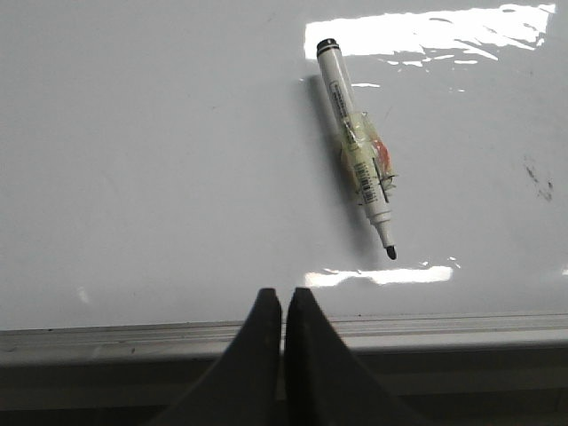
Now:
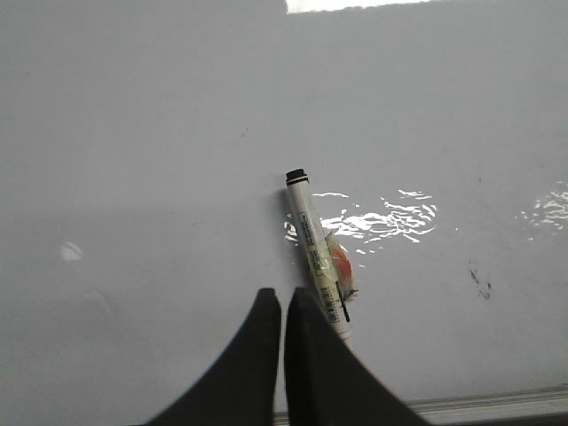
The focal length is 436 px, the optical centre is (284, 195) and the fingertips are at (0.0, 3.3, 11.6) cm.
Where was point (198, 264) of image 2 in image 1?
[215, 149]
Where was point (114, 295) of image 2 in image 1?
[119, 178]
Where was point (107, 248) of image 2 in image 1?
[114, 127]
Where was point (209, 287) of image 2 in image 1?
[227, 174]
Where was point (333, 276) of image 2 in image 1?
[369, 151]
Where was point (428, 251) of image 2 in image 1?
[477, 144]
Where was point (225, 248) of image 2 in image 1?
[246, 134]
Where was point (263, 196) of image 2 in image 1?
[291, 81]
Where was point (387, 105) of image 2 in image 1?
out of view
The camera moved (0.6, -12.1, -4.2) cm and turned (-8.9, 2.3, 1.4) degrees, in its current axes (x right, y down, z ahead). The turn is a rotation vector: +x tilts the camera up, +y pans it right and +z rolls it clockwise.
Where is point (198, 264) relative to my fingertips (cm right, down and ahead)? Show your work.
Match in image 1: (215, 149)
Lens distortion: small
Without the rotation = (215, 149) rotated by (8.9, -2.3, -1.4) degrees = (193, 80)
Shift in y = 80 - 264 = -184 px
Pixels from centre = 80 - 195 = -115 px
Depth = (focal length * move down - pixels from centre * move ahead) / shift = (436 * (-12.1) - (-115) * (-4.2)) / (-184) = (-5275.6 - 483) / (-184) = -5758.6 / (-184) = 31.3 cm
Right of the camera = (x - centre x) * depth / focal length = (198 - 284) * 31.3 / 436 = -6.2 cm
Down from the camera = (y - centre y) * depth / focal length = (264 - 195) * 31.3 / 436 = 5.0 cm
From the fingertips = (right, down, depth) - fingertips = (-6.2, 5.0, 31.3) - (0.0, 3.3, 11.6) = (-6.2, 1.7, 19.7) cm
Between the fingers? no
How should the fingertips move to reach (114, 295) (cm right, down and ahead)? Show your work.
Match in image 1: (119, 178)
Lens distortion: small
Without the rotation = (119, 178) rotated by (8.9, -2.3, -1.4) degrees = (94, 113)
Shift in y = 113 - 295 = -182 px
Pixels from centre = 113 - 195 = -82 px
Depth = (focal length * move down - pixels from centre * move ahead) / shift = (436 * (-12.1) - (-82) * (-4.2)) / (-182) = (-5275.6 - 344.4) / (-182) = -5620 / (-182) = 30.9 cm
Right of the camera = (x - centre x) * depth / focal length = (114 - 284) * 30.9 / 436 = -12.0 cm
Down from the camera = (y - centre y) * depth / focal length = (295 - 195) * 30.9 / 436 = 7.1 cm
From the fingertips = (right, down, depth) - fingertips = (-12.0, 7.1, 30.9) - (0.0, 3.3, 11.6) = (-12.0, 3.8, 19.3) cm
Between the fingers? no
